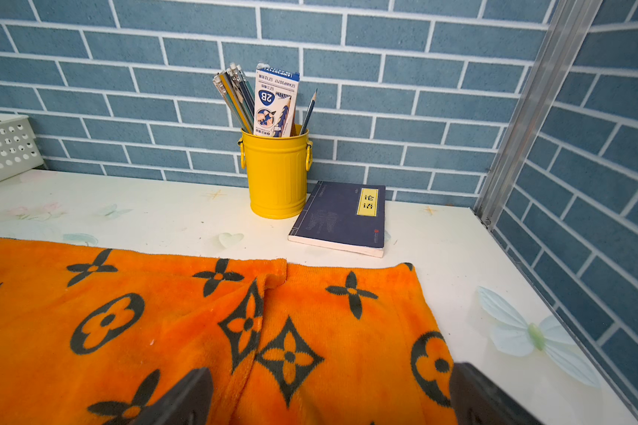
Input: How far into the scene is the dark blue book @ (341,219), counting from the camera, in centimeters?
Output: approx. 38.7cm
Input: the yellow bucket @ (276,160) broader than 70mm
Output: yes
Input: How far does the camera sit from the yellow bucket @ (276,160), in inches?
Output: approx. 13.9in
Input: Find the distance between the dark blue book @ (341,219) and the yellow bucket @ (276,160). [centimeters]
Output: approx. 12.5cm
